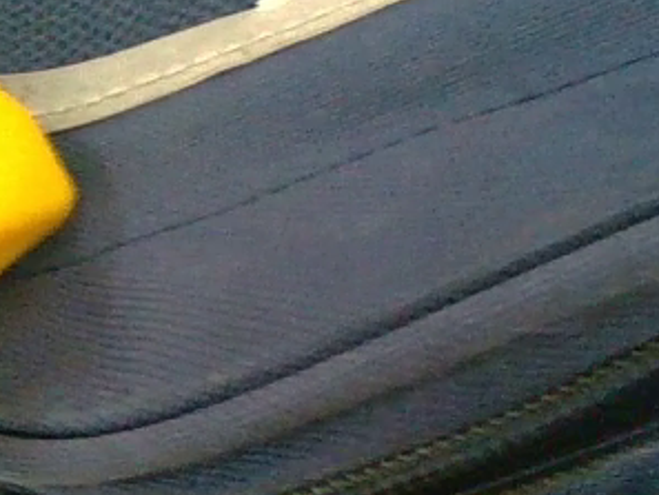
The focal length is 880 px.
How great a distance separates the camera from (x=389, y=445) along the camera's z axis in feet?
0.31

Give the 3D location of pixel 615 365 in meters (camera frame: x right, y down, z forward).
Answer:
(0.030, 0.013, 0.093)

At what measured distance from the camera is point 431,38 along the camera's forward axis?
0.354ft

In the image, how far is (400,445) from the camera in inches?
3.68

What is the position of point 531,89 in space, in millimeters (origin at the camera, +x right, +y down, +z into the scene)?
(23, -18, 104)

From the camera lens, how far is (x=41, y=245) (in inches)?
3.79

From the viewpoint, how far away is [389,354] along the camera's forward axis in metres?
0.09

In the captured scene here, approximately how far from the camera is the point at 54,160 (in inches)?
3.88

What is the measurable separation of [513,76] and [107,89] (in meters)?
0.05

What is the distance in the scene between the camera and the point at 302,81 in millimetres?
109

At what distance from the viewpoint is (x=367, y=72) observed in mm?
108

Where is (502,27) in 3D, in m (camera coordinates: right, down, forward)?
(0.020, -0.026, 0.107)

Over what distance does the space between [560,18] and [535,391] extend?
44 millimetres

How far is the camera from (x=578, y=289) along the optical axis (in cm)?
8.8
